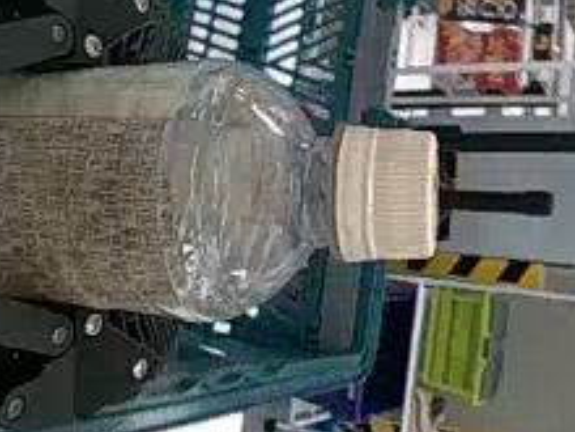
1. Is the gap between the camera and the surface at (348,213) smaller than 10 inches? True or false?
True
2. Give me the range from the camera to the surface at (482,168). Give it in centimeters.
213.0 centimeters
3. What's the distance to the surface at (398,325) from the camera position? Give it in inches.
81.4 inches
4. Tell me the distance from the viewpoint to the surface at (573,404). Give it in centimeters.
179.3 centimeters
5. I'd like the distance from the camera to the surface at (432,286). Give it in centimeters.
184.4 centimeters
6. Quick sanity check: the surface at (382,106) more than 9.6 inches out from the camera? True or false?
True
